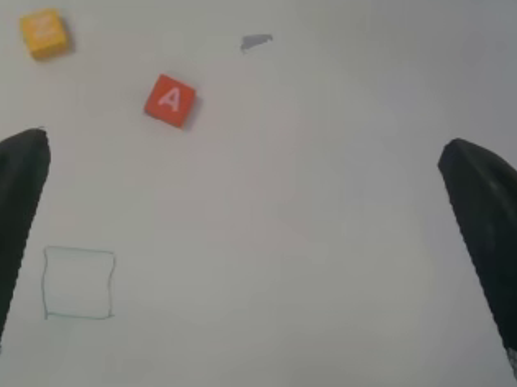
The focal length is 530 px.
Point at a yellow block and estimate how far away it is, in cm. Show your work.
Position in the image: (45, 31)
Endpoints: (36, 13), (53, 56)
Apparent size = √((53 - 36)² + (56 - 13)²) = 46 px
Actual size ≈ 3.4 cm
Distance = focal length · actual size / apparent size = 530 · 3.4 / 46 = 39.2 cm
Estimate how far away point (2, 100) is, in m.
0.403
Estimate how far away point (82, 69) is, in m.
0.416
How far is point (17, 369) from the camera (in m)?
0.364
